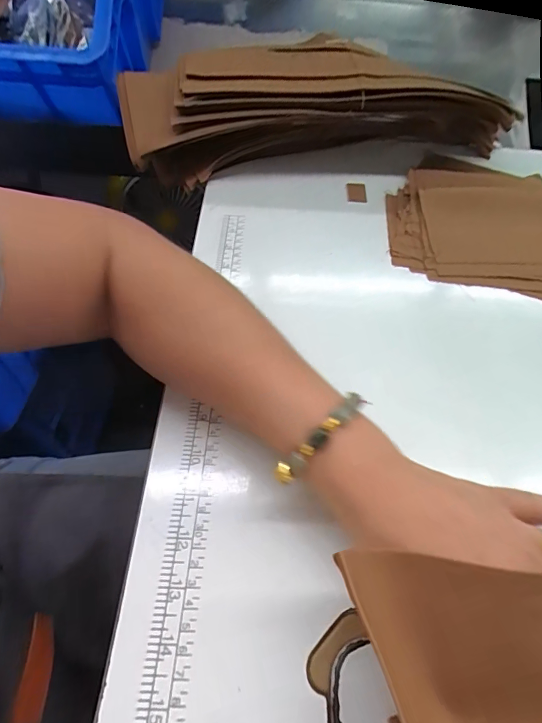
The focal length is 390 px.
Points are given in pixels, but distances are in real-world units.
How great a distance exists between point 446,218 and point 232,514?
33.9 centimetres

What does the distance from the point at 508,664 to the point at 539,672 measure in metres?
0.013

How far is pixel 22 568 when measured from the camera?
328 millimetres

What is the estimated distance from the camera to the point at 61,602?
12.88 inches

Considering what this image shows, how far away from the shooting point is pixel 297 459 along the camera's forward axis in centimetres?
20.9

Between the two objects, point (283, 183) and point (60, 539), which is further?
point (283, 183)

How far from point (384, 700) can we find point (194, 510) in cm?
13.7

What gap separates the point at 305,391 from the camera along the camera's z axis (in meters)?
0.221

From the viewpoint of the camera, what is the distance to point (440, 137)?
18.52 inches

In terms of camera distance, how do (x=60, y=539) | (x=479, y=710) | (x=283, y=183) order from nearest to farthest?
(x=479, y=710) < (x=60, y=539) < (x=283, y=183)

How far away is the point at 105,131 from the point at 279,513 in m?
0.504

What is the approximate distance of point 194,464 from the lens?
0.847 ft

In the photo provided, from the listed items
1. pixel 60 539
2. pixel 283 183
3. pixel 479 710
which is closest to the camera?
pixel 479 710

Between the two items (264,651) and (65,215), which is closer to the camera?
(264,651)

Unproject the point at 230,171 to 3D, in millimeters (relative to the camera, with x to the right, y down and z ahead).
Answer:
(-44, -208, 428)

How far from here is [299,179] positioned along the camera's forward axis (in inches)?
17.31

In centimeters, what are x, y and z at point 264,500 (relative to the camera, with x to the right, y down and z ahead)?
(-0.4, 8.8, 24.7)

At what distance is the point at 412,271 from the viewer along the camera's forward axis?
1.207 feet

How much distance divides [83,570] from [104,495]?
62mm

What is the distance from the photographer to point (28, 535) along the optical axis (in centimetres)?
34.1

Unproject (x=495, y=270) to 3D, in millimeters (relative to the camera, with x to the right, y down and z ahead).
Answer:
(212, -86, 370)

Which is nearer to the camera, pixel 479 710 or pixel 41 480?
pixel 479 710

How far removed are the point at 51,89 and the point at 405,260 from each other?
439 mm
